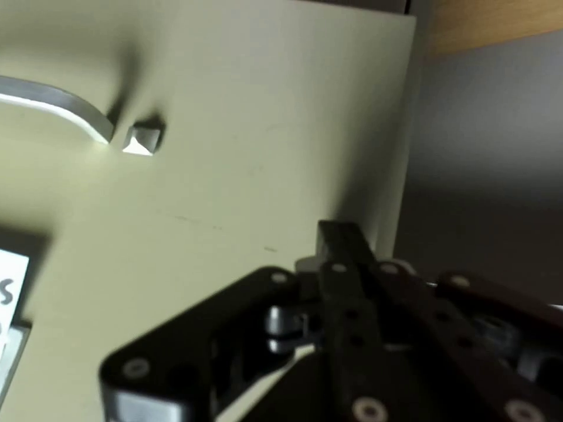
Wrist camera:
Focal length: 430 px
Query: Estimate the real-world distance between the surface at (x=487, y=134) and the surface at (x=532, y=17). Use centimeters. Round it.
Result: 21 centimeters
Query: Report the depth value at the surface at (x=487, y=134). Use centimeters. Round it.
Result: 86 centimeters
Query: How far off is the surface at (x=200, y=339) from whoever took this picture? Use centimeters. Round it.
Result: 9 centimeters
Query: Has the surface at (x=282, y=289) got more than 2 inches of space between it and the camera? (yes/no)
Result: yes
